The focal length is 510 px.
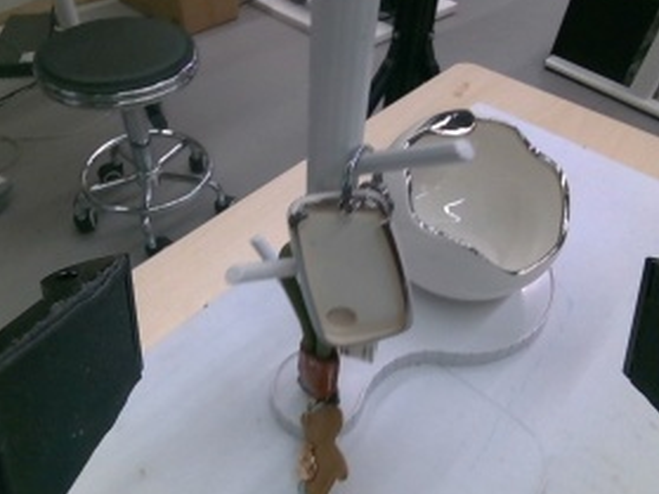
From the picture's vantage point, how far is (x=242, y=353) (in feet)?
1.131

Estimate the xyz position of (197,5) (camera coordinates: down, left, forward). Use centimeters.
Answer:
(-97.1, 53.3, 206.3)

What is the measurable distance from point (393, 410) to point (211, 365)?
0.121 metres

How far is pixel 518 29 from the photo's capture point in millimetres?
2272

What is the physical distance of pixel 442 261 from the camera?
316 mm

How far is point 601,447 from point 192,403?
0.829 ft

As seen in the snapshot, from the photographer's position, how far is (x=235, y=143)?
62.31 inches

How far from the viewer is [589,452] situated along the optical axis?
0.308 m

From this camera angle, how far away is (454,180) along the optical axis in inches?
15.40

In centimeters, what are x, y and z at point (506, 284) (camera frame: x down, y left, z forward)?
(2.4, -11.1, 32.1)

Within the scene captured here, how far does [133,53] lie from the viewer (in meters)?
1.030

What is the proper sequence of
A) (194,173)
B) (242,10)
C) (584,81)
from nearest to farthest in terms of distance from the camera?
(194,173) → (584,81) → (242,10)

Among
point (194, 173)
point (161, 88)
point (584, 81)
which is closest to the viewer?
point (161, 88)

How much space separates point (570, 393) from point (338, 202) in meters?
0.242

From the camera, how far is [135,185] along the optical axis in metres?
1.378

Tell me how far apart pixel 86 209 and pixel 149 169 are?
0.648 feet

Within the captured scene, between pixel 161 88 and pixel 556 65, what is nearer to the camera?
pixel 161 88

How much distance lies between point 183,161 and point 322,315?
4.347 ft

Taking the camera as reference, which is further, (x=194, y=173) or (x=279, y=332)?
(x=194, y=173)

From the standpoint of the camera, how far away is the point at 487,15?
236.5 centimetres

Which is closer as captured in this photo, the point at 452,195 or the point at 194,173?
the point at 452,195

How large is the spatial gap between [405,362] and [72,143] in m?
1.509

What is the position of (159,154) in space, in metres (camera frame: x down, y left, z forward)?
(-0.256, 0.473, 1.426)
